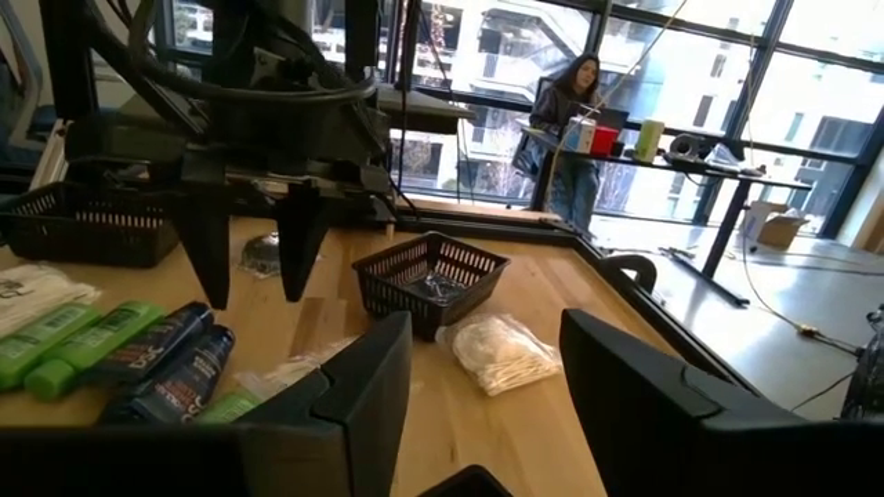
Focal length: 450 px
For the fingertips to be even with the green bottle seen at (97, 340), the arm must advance 0.183 meters.
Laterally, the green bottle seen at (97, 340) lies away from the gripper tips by 0.269 meters left.
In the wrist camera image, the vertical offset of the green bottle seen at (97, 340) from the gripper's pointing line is 0.120 meters down.
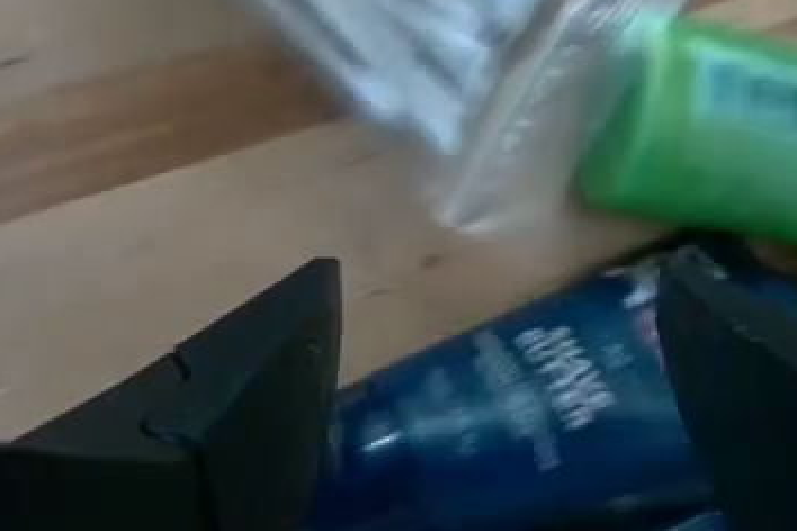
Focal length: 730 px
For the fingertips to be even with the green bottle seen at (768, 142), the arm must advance 0.029 meters.
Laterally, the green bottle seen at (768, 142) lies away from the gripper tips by 0.051 meters right.
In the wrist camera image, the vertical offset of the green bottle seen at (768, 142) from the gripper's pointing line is 0.015 meters up.
